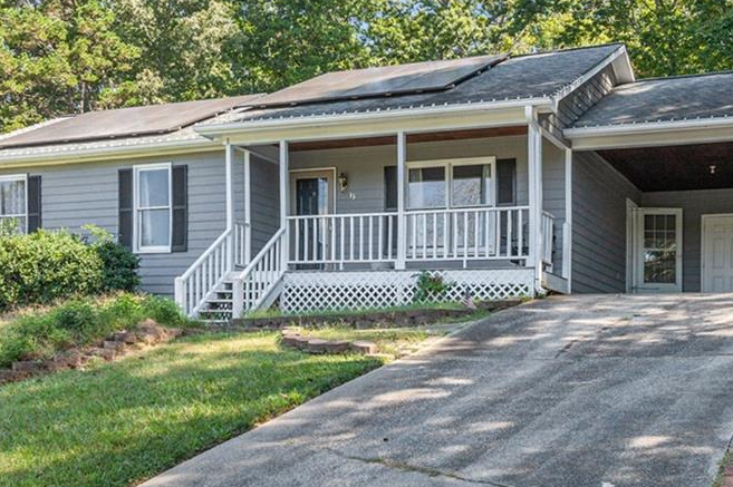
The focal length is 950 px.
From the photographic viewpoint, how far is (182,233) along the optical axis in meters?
16.2

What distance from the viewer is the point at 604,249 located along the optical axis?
16.0 m

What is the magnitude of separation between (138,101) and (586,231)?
62.5 ft

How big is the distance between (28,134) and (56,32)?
13.0m

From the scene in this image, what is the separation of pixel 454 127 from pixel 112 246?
6.31 m

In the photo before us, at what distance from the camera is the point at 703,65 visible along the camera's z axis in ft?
77.9

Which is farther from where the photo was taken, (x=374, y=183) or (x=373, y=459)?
(x=374, y=183)

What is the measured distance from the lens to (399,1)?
28894 mm

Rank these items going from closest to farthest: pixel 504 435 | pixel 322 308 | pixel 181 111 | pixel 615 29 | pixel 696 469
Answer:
1. pixel 696 469
2. pixel 504 435
3. pixel 322 308
4. pixel 181 111
5. pixel 615 29

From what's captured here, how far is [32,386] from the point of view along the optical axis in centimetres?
928

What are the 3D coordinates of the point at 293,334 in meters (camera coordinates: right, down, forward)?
(-0.80, 1.01, 10.50)

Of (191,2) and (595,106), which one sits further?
(191,2)

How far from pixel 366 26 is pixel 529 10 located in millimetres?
4779

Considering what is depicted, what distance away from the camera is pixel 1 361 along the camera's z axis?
10.4 m

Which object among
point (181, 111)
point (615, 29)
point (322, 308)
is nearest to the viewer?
point (322, 308)

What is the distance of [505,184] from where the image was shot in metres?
14.7

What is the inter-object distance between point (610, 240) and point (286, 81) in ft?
43.6

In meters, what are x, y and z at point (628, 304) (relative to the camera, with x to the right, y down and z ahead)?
(3.18, 0.74, 11.58)

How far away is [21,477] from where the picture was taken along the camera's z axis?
6061 millimetres

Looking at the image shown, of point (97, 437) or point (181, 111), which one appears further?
point (181, 111)

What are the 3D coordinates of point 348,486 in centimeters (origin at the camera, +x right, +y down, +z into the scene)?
(-10, 140, 553)

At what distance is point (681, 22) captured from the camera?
80.5 ft

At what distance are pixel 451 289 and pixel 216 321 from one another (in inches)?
127
